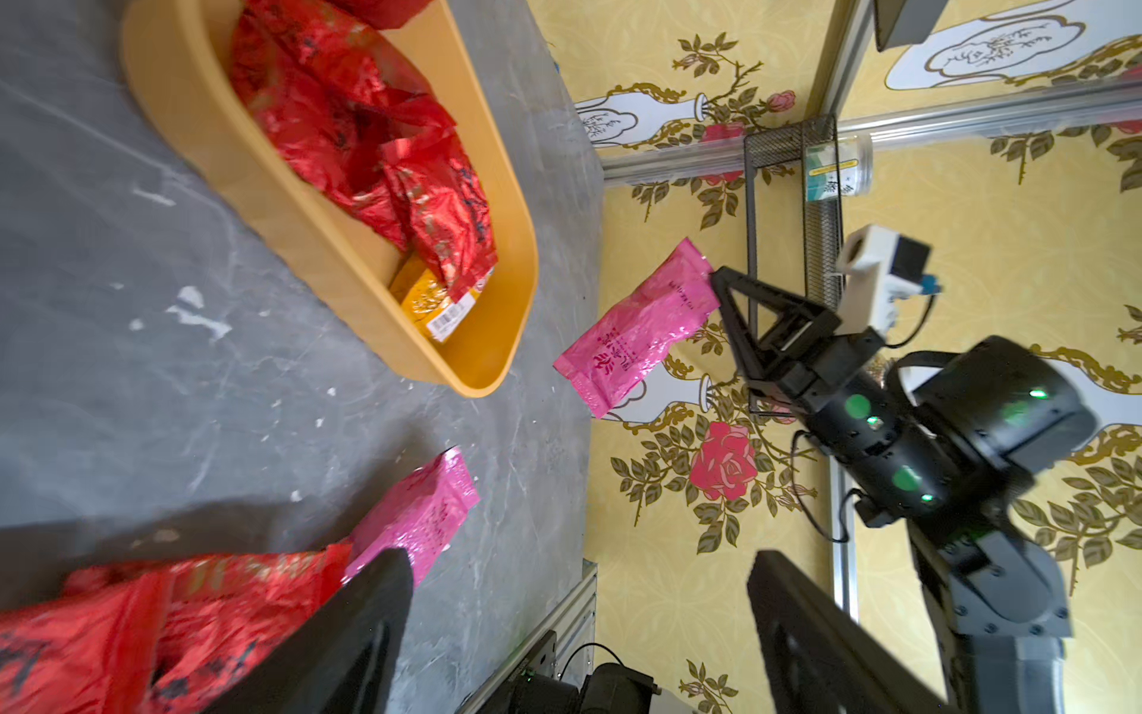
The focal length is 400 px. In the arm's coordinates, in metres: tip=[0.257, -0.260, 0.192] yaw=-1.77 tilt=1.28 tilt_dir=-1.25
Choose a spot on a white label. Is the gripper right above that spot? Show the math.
White label: pixel (442, 325)
Where the gripper would land: (126, 489)
Offset right in the picture ≈ 0.157 m
Offset up in the picture ≈ 0.070 m
Picture right, in the arm's axes = (cos(yaw), sin(yaw)) = (cos(-1.77), sin(-1.77)) = (-0.198, -0.980)
Picture up, in the arm's axes = (-sin(yaw), cos(yaw)) = (0.980, -0.198)
Move = offset right × picture right + offset up × picture up = 0.157 × (-0.198, -0.980) + 0.070 × (0.980, -0.198) = (0.038, -0.168) m
Target = tip + move = (0.257, -0.260) + (0.038, -0.168) = (0.295, -0.428) m
Distance to move = √(0.038² + (-0.168)²) = 0.172 m
Lined up (within 0.02 m)? 0.172 ≥ 0.02, so no
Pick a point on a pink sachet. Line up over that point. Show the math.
Pink sachet: pixel (608, 360)
Where the gripper would land: (126, 489)
Offset right in the picture ≈ 0.202 m
Offset up in the picture ≈ 0.046 m
Picture right, in the arm's axes = (cos(yaw), sin(yaw)) = (cos(-1.77), sin(-1.77)) = (-0.198, -0.980)
Picture up, in the arm's axes = (-sin(yaw), cos(yaw)) = (0.980, -0.198)
Move = offset right × picture right + offset up × picture up = 0.202 × (-0.198, -0.980) + 0.046 × (0.980, -0.198) = (0.005, -0.207) m
Target = tip + move = (0.257, -0.260) + (0.005, -0.207) = (0.262, -0.467) m
Distance to move = √(0.005² + (-0.207)²) = 0.207 m
Already lined up (within 0.02 m)? 0.207 ≥ 0.02, so no
